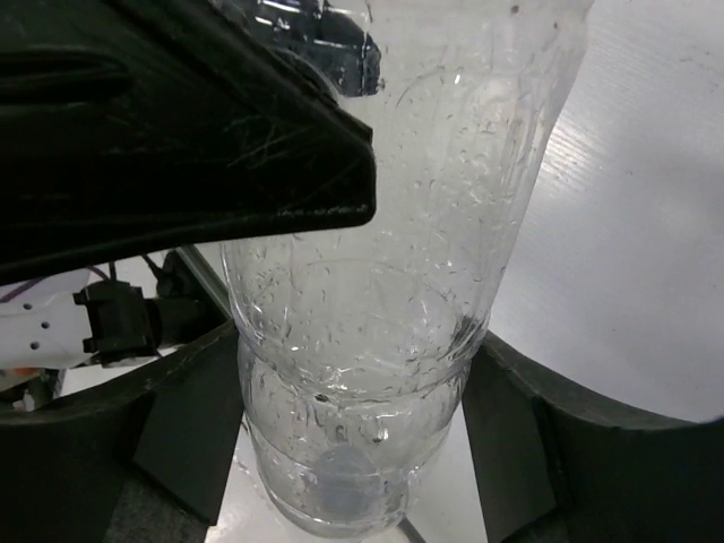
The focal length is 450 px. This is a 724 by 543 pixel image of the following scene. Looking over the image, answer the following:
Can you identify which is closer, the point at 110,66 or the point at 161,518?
the point at 110,66

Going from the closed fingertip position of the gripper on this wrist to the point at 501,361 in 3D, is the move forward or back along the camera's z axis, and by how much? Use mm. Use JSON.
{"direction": "back", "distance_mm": 50}

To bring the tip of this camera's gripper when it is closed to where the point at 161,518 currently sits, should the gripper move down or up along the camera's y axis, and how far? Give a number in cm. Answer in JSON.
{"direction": "down", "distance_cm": 3.2}

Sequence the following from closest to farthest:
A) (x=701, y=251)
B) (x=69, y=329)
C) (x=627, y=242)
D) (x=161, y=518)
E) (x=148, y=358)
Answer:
(x=161, y=518) → (x=701, y=251) → (x=627, y=242) → (x=69, y=329) → (x=148, y=358)

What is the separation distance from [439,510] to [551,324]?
183mm

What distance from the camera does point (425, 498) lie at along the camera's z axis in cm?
36.5

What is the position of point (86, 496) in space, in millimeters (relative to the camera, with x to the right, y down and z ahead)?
(-44, 35, 68)

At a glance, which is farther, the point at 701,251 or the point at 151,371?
the point at 701,251

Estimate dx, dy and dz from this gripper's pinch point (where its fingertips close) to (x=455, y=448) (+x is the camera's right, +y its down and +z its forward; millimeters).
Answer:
(71, 122, 196)

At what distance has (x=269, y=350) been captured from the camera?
0.12 meters

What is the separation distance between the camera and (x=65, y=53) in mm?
47

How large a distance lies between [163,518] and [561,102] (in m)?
0.29

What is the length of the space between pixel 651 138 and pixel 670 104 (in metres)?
0.02

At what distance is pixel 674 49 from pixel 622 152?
59 millimetres

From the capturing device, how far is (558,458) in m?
0.06

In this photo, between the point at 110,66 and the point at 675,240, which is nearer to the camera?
the point at 110,66

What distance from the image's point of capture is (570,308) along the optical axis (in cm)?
28.7

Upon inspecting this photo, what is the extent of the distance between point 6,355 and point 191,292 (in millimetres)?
205

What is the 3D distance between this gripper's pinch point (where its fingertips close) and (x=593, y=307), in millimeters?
195

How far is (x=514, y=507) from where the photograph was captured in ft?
0.28

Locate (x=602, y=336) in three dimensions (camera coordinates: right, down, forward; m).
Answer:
(0.144, 0.043, 0.276)

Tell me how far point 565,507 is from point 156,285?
59.6cm

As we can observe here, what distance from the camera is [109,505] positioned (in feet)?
0.24

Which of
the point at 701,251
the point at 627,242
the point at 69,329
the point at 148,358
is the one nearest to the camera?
the point at 701,251

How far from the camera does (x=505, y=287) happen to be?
313 mm

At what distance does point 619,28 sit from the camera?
261 millimetres

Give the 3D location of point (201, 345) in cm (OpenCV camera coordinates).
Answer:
(-4.5, 2.0, 11.6)
